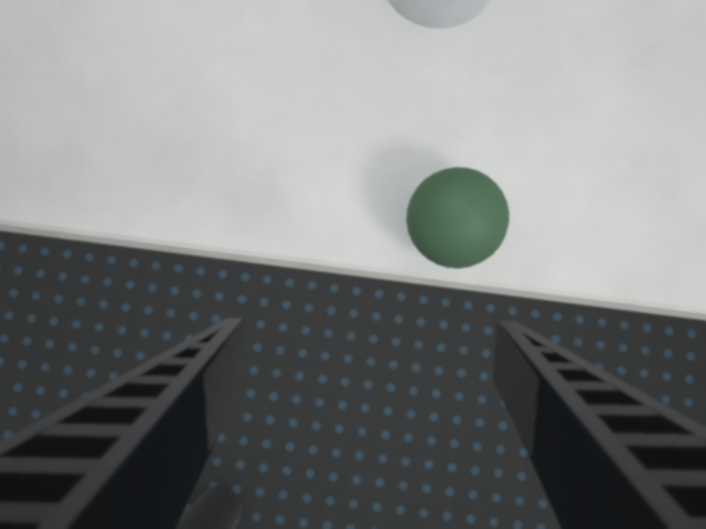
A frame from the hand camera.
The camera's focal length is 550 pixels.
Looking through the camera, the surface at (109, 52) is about 10 in away.
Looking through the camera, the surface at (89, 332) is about 45 in away.
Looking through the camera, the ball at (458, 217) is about 8 in away.
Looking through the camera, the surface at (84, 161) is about 10 in away.
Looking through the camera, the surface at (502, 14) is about 11 in away.
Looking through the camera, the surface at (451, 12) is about 10 in away.
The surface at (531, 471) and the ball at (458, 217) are 41 in apart.
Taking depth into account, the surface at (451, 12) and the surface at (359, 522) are 41 in apart.
